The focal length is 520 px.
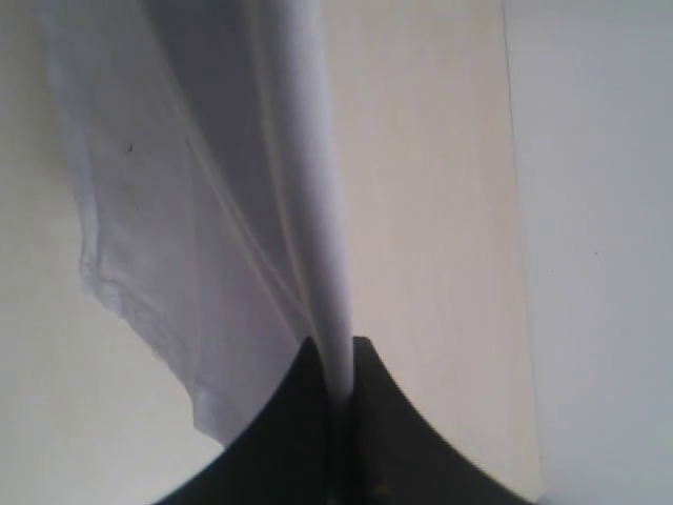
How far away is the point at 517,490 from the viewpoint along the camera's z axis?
0.588 metres

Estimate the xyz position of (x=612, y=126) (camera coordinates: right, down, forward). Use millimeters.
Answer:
(215, -81, 405)

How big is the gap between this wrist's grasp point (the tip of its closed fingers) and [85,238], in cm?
23.8

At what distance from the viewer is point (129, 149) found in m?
0.302

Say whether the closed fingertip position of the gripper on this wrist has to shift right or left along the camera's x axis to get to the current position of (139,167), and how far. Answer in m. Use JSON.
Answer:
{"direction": "left", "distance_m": 0.115}

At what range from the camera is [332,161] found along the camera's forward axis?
38.8cm

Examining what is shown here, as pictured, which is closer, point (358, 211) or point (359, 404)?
point (359, 404)

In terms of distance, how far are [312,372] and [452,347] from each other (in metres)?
0.421

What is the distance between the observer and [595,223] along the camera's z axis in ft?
1.453

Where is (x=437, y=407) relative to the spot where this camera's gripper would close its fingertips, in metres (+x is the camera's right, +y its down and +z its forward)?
(0.097, 0.133, 0.376)

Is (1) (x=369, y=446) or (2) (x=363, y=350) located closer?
(1) (x=369, y=446)

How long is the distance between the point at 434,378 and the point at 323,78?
290 millimetres

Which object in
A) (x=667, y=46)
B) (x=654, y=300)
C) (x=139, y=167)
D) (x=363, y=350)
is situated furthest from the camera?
(x=654, y=300)

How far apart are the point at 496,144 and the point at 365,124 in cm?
15.3

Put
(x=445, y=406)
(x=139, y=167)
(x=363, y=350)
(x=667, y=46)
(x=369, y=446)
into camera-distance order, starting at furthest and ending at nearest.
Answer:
(x=445, y=406) → (x=667, y=46) → (x=139, y=167) → (x=363, y=350) → (x=369, y=446)

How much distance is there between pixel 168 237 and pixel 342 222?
0.142 m

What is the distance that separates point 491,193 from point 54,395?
0.386 metres

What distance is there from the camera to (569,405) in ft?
1.745

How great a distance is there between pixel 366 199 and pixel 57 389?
0.807ft

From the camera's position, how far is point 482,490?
6.3 centimetres

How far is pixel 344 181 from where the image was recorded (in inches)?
15.64

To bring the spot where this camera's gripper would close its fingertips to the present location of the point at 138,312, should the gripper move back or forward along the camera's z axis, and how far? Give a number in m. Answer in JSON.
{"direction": "forward", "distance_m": 0.203}

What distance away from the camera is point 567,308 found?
19.53 inches

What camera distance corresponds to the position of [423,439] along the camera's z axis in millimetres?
76

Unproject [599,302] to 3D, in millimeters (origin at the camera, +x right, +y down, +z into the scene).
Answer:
(234, 62, 461)

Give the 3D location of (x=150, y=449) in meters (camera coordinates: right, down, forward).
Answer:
(-0.123, 0.145, 0.349)

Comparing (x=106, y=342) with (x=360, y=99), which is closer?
(x=106, y=342)
